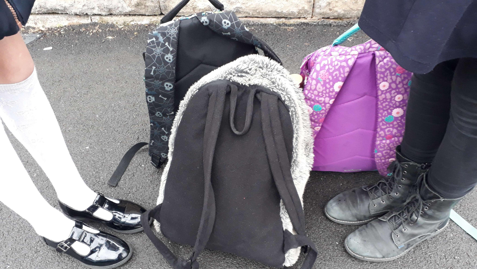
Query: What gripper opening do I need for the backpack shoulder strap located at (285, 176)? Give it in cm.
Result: 3.3cm
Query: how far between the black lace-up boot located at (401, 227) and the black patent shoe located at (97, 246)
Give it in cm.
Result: 63.0cm
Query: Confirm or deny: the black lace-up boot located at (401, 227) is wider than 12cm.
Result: no
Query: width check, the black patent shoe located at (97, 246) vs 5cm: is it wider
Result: yes
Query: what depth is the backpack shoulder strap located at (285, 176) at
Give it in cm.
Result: 70.9cm
